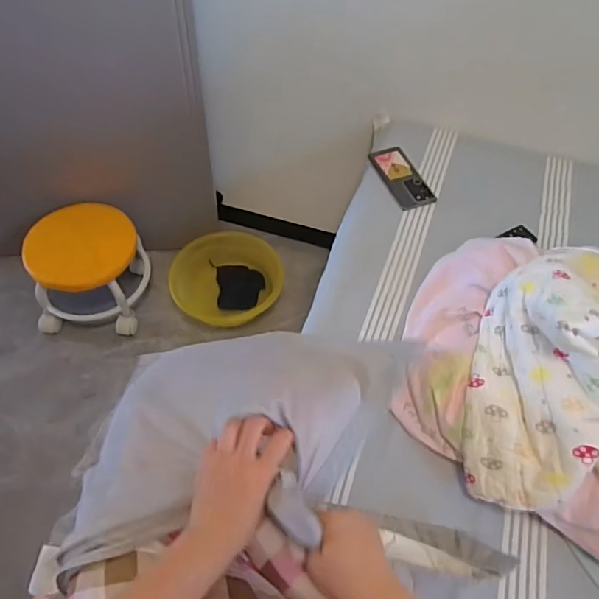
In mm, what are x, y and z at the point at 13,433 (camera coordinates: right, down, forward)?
(-652, 305, 1135)

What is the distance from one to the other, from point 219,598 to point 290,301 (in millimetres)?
900

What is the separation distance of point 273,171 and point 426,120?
0.45 m

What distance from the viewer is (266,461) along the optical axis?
0.49 m

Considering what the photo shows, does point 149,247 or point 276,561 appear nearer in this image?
point 276,561

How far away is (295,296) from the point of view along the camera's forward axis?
133.5cm

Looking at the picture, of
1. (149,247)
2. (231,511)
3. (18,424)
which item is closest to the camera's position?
(231,511)

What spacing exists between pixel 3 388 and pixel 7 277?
312mm

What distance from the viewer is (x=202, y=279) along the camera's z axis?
1.35m

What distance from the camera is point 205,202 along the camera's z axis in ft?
4.28

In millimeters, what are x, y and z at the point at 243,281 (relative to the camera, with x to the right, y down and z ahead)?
(-152, -49, 1351)

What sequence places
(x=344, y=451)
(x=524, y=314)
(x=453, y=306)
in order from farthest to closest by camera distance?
1. (x=453, y=306)
2. (x=524, y=314)
3. (x=344, y=451)

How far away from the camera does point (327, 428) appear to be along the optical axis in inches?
21.25

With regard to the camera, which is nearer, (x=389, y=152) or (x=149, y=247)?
(x=389, y=152)

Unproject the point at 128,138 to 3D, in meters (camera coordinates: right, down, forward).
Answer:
(-0.410, -0.385, 1.172)

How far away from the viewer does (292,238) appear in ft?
5.15

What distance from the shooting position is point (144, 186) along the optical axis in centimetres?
122.4

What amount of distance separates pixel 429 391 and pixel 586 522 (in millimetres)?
218

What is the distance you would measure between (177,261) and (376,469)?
33.32 inches

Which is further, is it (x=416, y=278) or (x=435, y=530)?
(x=416, y=278)

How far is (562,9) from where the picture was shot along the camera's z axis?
44.99 inches

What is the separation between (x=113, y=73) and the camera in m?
1.09

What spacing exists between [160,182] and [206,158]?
13.0 cm
